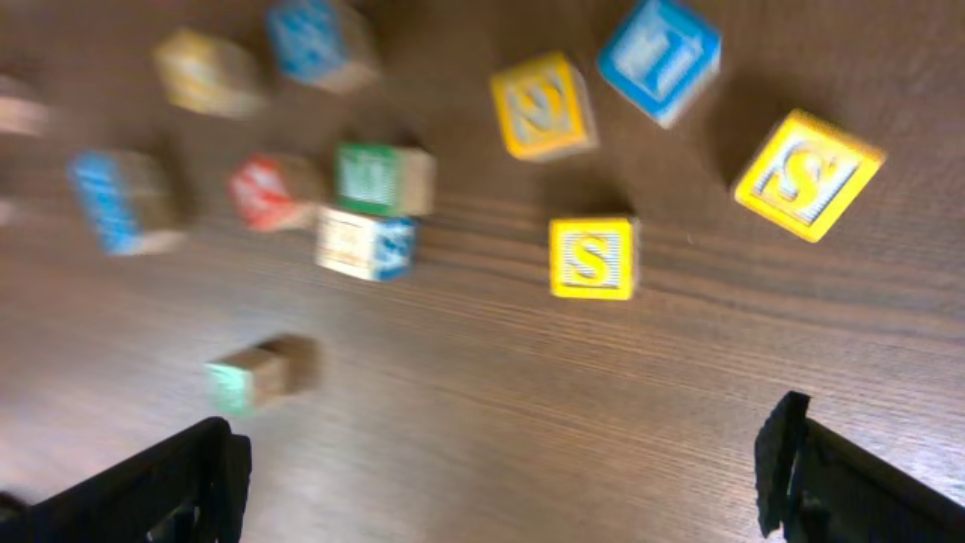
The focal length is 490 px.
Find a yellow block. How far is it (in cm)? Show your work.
Location: (811, 168)
Edge pixels: (767, 145), (849, 204)
Size in pixels = √((849 - 767)² + (204 - 145)²) = 101 px
True size ≈ 3.2 cm
Depth = focal length · true size / size in pixels = 490 · 3.2 / 101 = 15.5 cm
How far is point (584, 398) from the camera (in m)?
0.24
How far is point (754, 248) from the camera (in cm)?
20.2
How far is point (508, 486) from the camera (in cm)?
26.0
